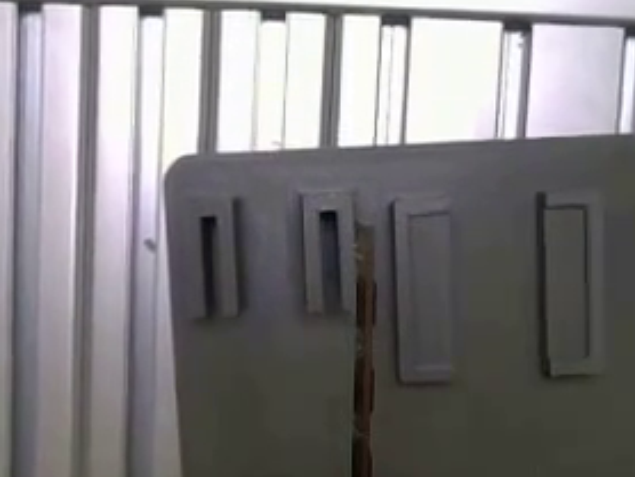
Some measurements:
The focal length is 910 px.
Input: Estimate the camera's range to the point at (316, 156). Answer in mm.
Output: Somewhere near 289 millimetres.
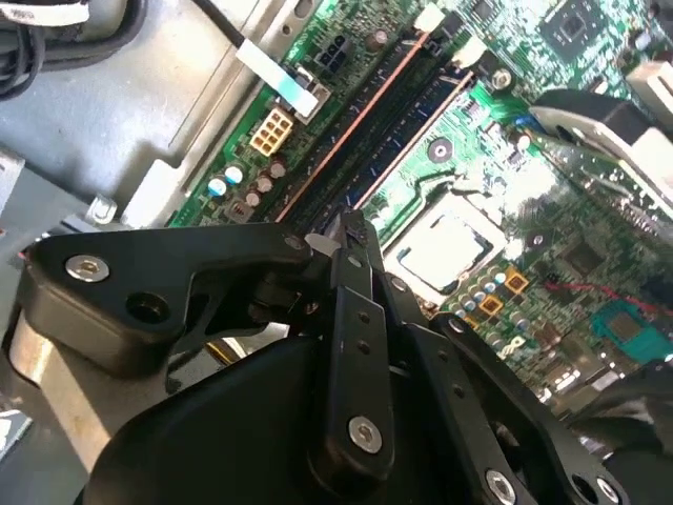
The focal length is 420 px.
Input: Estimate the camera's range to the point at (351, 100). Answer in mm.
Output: Somewhere near 178 millimetres.
